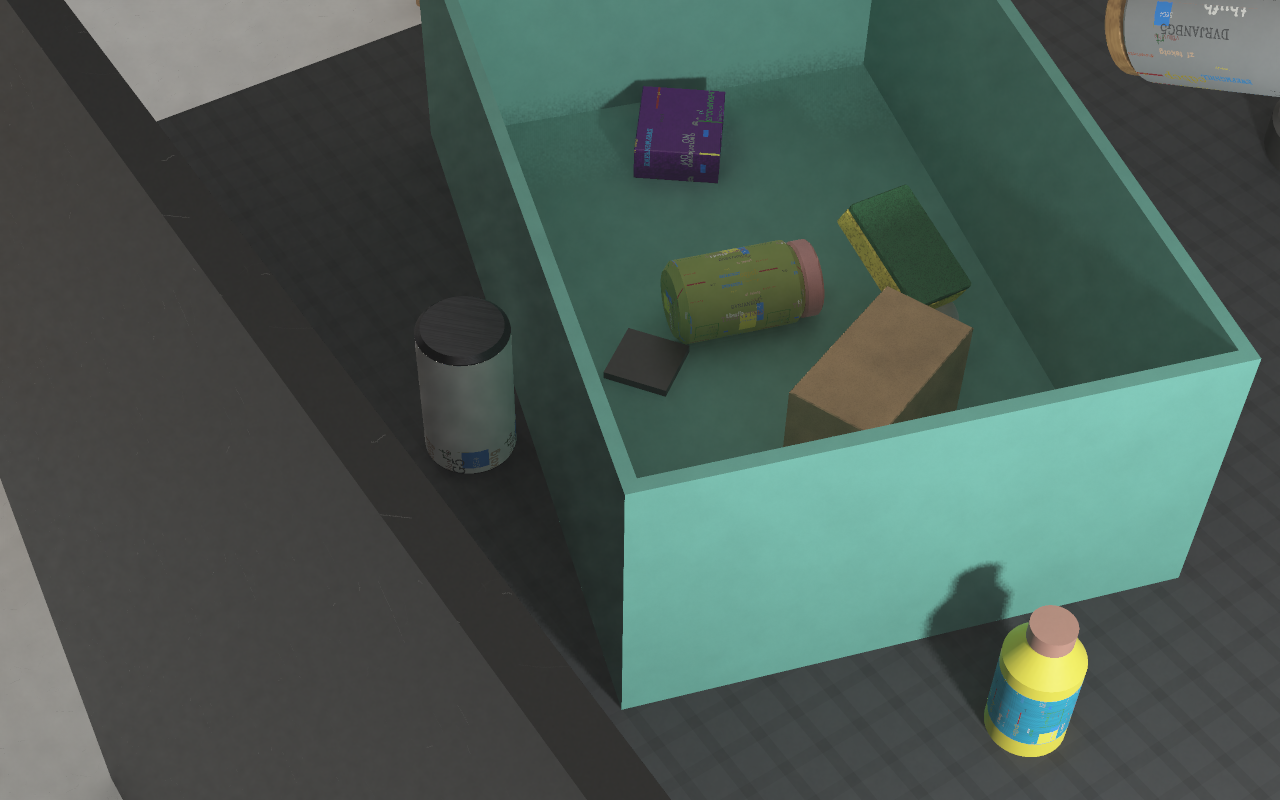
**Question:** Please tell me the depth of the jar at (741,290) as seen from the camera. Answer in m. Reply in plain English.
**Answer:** Somewhere near 1.40 m.

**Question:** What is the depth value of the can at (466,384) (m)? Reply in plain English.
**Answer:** Around 1.28 m.

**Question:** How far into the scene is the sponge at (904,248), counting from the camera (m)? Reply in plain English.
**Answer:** It's 1.39 m away.

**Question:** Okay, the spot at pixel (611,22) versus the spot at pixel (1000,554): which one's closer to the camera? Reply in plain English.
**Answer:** That would be the spot at pixel (1000,554).

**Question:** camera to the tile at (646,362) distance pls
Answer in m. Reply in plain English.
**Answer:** 1.42 m, roughly.

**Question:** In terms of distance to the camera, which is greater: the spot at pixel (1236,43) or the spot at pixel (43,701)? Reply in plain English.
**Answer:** The spot at pixel (43,701) lies farther out.

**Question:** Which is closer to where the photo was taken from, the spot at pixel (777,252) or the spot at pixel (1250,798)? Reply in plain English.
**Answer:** The spot at pixel (1250,798) is in front.

